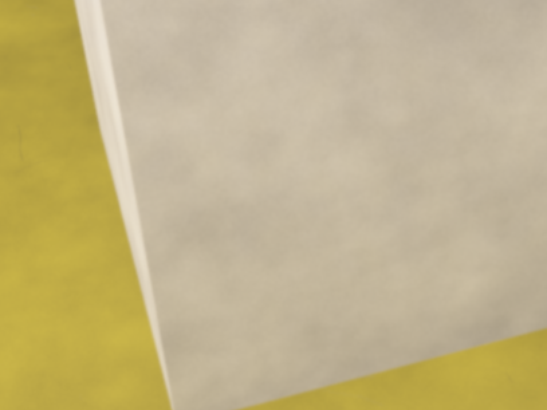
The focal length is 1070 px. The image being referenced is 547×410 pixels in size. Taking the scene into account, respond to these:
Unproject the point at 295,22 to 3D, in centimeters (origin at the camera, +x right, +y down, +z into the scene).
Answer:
(0.6, -5.3, 31.1)

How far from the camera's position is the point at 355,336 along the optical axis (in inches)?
15.95

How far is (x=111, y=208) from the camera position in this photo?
1.667 ft

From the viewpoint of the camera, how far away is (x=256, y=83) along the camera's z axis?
321mm

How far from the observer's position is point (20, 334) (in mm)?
450

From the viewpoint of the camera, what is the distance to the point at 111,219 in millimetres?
502

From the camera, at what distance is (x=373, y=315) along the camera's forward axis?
0.400 meters

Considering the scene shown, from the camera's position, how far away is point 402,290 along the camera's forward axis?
1.298ft

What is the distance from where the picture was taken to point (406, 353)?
1.376ft

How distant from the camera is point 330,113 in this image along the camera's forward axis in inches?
13.19
